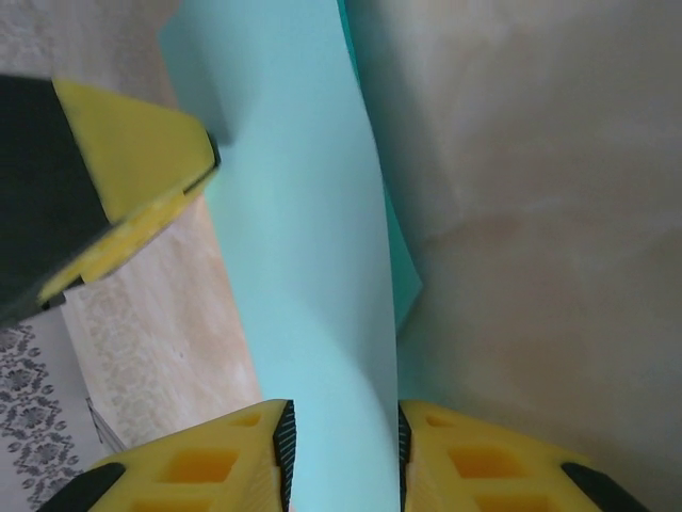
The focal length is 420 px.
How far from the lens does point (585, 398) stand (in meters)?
0.074

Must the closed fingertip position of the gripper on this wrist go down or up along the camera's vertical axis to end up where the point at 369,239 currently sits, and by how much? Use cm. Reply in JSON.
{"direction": "up", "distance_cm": 4.0}

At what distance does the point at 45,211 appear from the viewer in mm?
95

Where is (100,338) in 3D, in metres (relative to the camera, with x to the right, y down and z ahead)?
(-0.235, 0.076, 0.407)

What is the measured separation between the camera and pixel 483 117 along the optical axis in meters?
0.074

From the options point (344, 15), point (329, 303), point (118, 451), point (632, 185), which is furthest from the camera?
point (118, 451)

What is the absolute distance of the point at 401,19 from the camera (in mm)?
80

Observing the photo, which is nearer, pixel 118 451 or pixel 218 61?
pixel 218 61

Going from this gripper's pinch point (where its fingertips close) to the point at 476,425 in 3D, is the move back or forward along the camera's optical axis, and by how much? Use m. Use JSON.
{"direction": "back", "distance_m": 0.018}

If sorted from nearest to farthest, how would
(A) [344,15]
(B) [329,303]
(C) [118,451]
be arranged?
(A) [344,15] < (B) [329,303] < (C) [118,451]

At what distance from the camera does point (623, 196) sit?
0.202 ft

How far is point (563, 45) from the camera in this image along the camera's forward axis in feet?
0.203

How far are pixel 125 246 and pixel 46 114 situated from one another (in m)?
0.047

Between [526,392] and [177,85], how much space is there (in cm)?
14.9

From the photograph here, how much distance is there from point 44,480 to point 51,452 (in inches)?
1.55

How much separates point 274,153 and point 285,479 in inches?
3.28

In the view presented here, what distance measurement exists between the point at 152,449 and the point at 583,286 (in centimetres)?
7.6

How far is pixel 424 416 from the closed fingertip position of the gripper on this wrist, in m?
0.021

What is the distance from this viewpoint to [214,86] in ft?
0.436

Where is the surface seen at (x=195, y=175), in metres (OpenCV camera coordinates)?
(-0.042, -0.024, 0.120)

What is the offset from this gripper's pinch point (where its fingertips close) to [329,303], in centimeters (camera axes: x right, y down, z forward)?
(-0.4, -2.3, 2.7)

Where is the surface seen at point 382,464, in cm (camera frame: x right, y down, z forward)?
(1.2, 6.1, 12.4)

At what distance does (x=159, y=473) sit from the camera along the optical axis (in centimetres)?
6.3

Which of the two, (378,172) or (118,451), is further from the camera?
(118,451)

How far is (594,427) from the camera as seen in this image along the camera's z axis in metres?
0.075

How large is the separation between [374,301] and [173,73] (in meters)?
0.114
